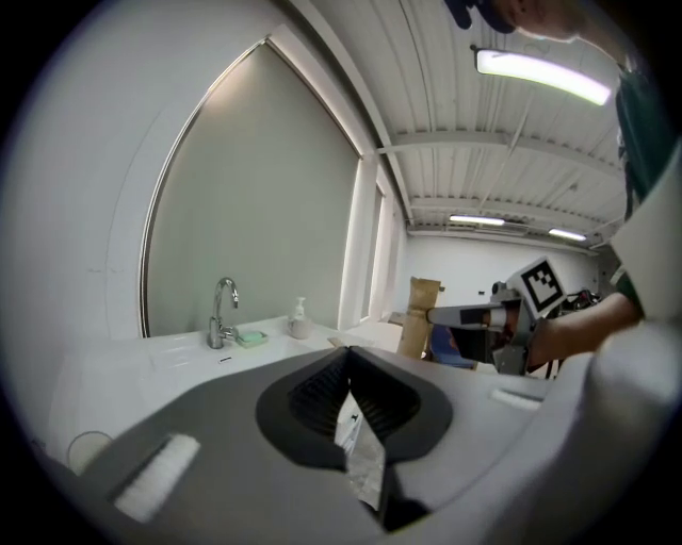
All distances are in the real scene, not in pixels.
**Question:** Measure how far point (387, 279) and point (416, 244) are from each other.
**Answer:** 7.2 feet.

**Question:** Estimate depth: point (474, 325).
**Answer:** 0.5 feet.

**Question:** am i right that point (416, 244) is further from camera than point (433, 186)
Reply YES or NO.
**Answer:** YES.

**Question:** In the actual world, point (488, 271) is how far from point (391, 217)?
**Answer:** 10.4 feet.

**Question:** What's the distance from my viewpoint to point (207, 215)?
**Answer:** 1.8 feet.

